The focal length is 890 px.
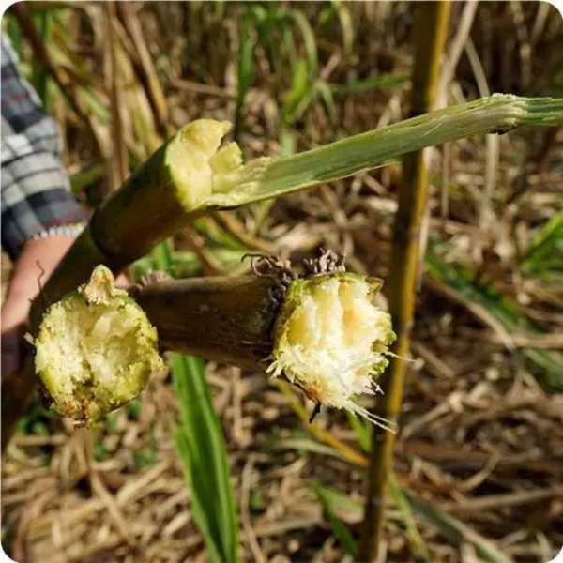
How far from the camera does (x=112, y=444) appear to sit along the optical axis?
1229mm

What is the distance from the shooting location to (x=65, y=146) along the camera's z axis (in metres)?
1.34

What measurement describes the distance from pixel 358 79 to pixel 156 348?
127 cm

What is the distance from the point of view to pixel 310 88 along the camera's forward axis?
129 centimetres

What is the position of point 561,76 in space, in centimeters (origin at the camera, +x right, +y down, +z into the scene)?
(41, -30, 129)

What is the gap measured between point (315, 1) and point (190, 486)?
3.12ft

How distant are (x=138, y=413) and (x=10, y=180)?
44cm

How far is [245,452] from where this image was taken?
3.96 feet

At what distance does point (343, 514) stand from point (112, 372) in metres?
0.80

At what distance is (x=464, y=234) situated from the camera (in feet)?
4.49

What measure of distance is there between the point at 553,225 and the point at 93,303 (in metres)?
0.94

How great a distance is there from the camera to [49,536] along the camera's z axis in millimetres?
1108

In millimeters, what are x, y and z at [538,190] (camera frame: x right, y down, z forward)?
(429, -151, 1483)

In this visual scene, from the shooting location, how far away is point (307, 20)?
4.61 feet

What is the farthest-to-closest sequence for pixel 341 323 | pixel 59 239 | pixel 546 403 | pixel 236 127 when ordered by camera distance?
1. pixel 546 403
2. pixel 236 127
3. pixel 59 239
4. pixel 341 323

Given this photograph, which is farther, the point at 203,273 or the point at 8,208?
the point at 203,273

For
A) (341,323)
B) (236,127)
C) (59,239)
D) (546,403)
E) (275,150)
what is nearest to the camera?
(341,323)

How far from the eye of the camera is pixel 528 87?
5.27ft

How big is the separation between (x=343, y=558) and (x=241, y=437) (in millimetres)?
226

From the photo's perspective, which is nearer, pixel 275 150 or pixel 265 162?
pixel 265 162

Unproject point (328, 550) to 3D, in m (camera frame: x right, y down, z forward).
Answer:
(0.06, 0.33, 1.09)

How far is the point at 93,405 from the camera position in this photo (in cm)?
34

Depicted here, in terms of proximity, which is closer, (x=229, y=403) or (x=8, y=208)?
(x=8, y=208)
